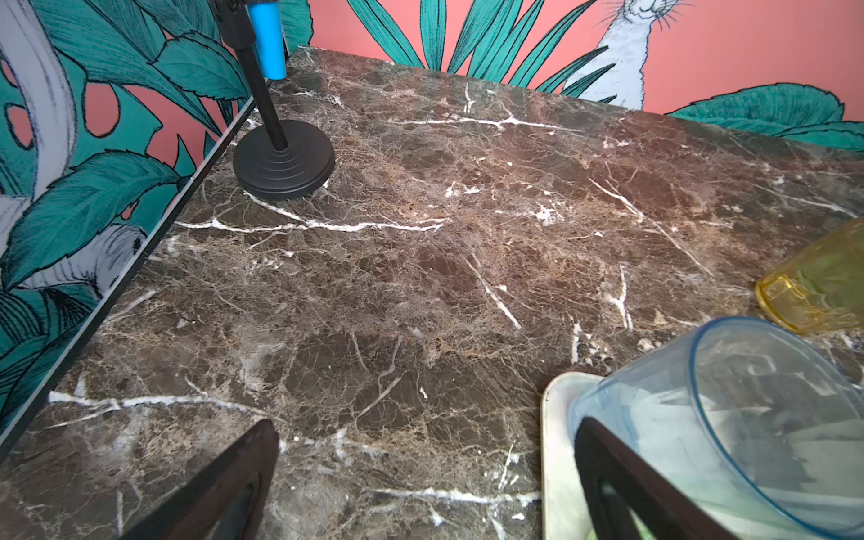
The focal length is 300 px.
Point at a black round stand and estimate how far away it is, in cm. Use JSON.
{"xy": [280, 175], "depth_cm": 33.9}
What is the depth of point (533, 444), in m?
0.247
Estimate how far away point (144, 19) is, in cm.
31.1
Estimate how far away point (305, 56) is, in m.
0.483
